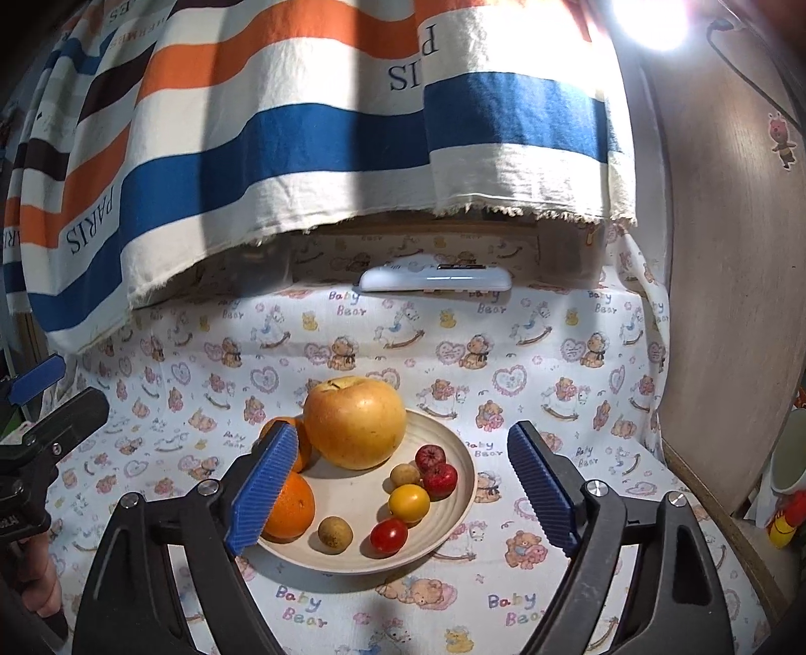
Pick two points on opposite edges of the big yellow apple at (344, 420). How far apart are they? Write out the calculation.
Real size ≈ 8.2 cm
Endpoints: (303, 412), (404, 433)
Size in pixels = √((404 − 303)² + (433 − 412)²) = 103 px
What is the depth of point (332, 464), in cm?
25.1
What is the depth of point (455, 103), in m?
0.18
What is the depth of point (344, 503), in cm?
21.1
